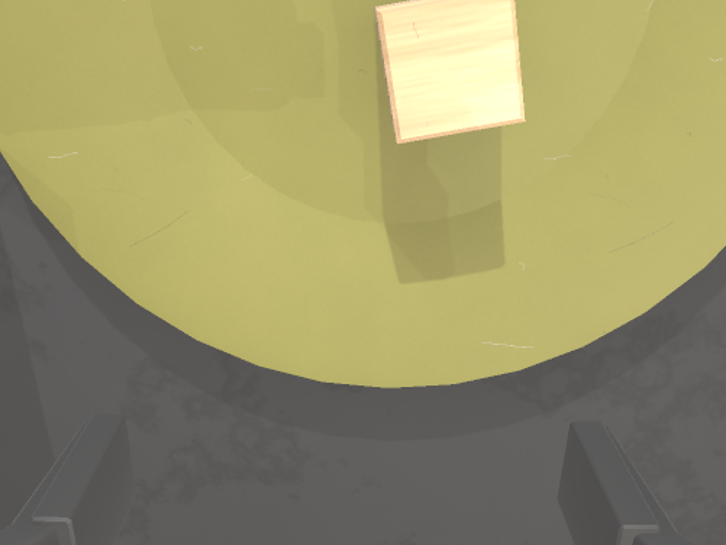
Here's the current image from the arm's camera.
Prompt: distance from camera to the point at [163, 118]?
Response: 17.7 centimetres, roughly.

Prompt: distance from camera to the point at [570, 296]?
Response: 19.0 centimetres, roughly.

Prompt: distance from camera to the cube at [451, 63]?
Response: 14.7 centimetres, roughly.

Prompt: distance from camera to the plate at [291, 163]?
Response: 18.4 centimetres, roughly.

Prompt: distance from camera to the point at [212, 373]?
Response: 21.3 centimetres, roughly.

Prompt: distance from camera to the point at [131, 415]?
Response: 21.9 centimetres, roughly.

